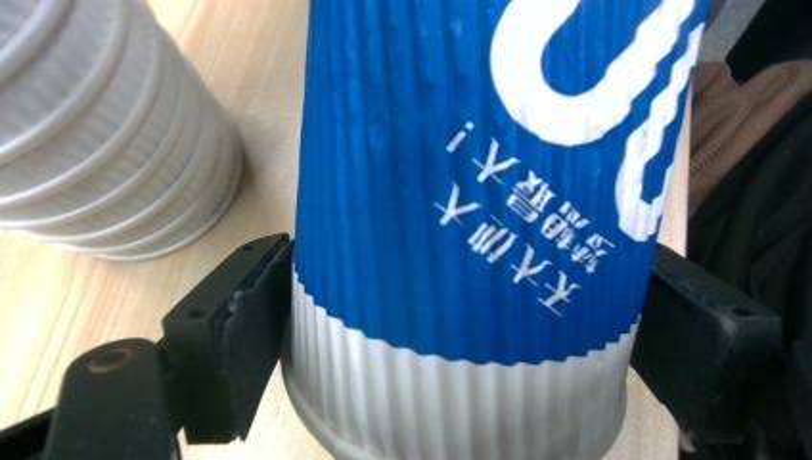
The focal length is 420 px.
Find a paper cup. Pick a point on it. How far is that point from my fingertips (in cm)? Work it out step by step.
Where the fingertips would meet: pixel (443, 253), depth ≈ 11.2 cm
Paper cup: pixel (495, 110), depth ≈ 4.8 cm
Forward = object depth − fingertip depth = 4.8 − 11.2 = -6.4 cm
Right of the fingertips ≈ 0.0 cm
Down from the fingertips ≈ -2.0 cm
Distance = √(forward² + right² + down²) = √((-6.4)² + 0.0² + (-2.0)²) = 6.7 cm
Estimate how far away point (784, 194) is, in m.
0.22
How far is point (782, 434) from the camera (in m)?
0.06
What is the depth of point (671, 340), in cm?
7.1
